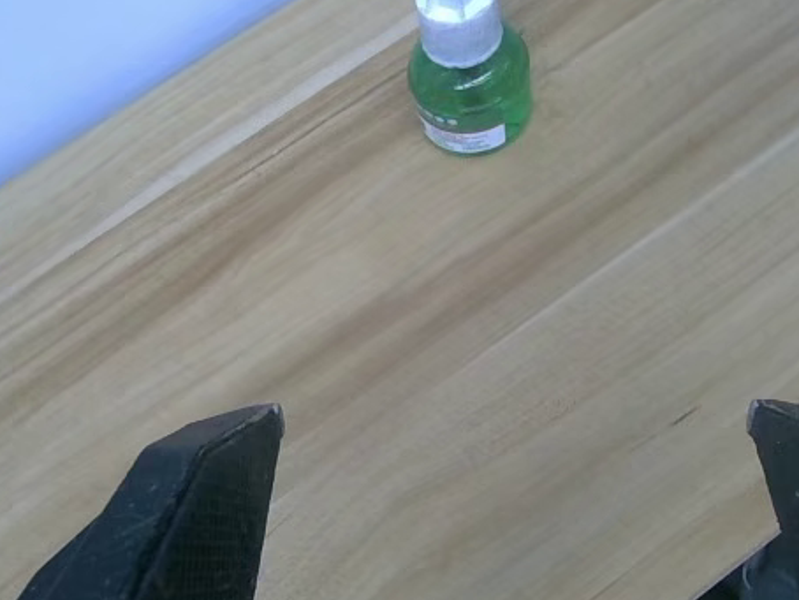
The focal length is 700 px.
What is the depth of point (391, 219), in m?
0.25
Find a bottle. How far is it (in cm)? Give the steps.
Pixel: (469, 67)
Endpoints: (414, 51), (527, 51)
Size in pixels = 527 - 414 = 113 px
Real size ~ 3.7 cm
Depth = focal length * real size / size in pixels = 700 * 3.7 / 113 = 22.9 cm
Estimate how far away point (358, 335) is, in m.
0.24
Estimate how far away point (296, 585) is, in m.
0.22
